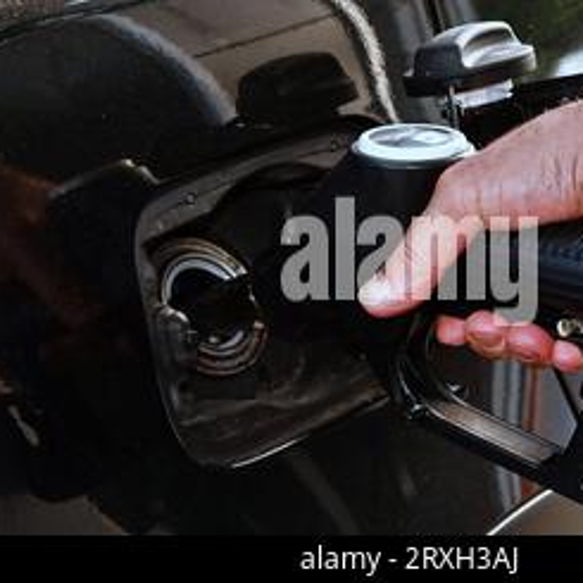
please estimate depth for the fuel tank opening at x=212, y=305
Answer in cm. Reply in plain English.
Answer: The distance from the camera to the fuel tank opening at x=212, y=305 is 85 centimeters.
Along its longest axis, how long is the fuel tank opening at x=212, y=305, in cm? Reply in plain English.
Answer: At full length, the fuel tank opening at x=212, y=305 measures close to 6 centimeters.
